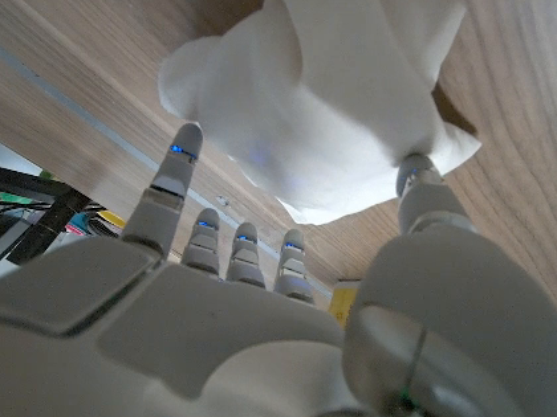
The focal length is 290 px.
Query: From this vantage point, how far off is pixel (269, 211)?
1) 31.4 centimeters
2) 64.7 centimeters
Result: 1
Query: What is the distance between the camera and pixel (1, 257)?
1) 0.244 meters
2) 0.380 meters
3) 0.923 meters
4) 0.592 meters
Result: 4
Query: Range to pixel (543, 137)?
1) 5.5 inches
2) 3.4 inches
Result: 1
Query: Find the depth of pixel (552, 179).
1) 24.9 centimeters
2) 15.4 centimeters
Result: 2
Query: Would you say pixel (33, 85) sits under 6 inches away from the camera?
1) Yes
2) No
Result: 2
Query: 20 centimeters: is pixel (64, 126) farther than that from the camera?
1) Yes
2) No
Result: 1
